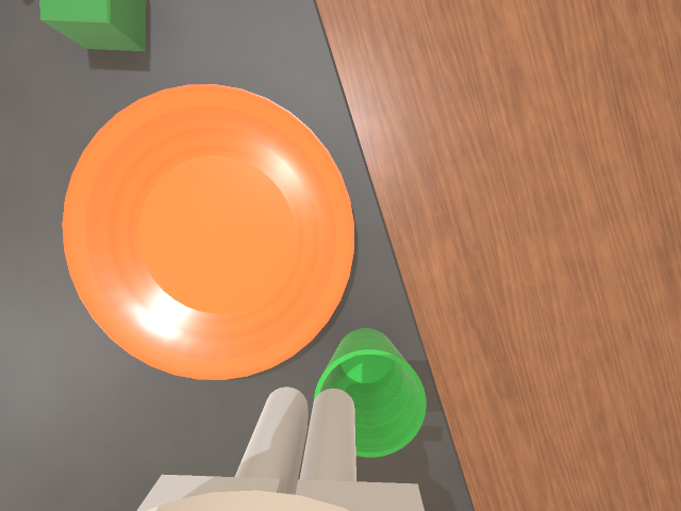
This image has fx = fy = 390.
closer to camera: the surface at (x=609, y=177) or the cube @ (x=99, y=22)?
the cube @ (x=99, y=22)
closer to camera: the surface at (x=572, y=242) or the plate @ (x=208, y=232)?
the plate @ (x=208, y=232)
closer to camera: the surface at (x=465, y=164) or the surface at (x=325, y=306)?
the surface at (x=325, y=306)
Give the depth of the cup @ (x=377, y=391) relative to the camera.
about 301 millimeters
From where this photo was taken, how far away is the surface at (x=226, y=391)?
about 324 millimeters
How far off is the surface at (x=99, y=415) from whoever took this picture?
about 330 millimeters
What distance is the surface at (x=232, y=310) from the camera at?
about 313 millimeters
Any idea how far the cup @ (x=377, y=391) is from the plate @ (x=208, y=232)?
about 180 millimeters
